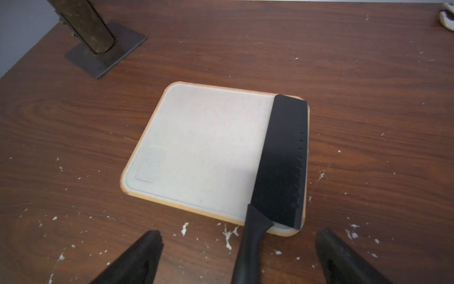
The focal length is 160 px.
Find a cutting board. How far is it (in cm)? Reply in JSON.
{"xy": [191, 168], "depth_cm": 23.8}
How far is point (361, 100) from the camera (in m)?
0.270
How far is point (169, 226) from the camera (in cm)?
20.8
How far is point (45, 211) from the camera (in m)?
0.231
